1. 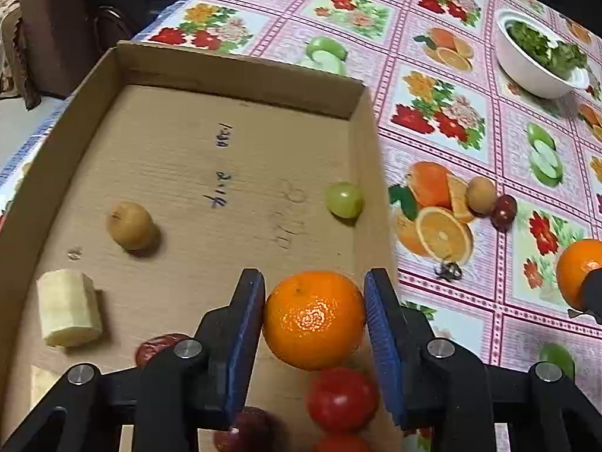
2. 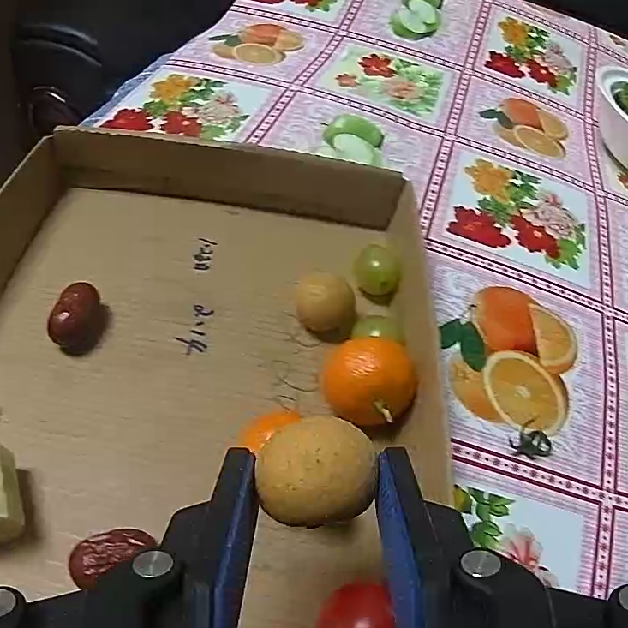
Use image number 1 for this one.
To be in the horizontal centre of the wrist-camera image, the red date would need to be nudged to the left.
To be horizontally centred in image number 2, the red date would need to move right.
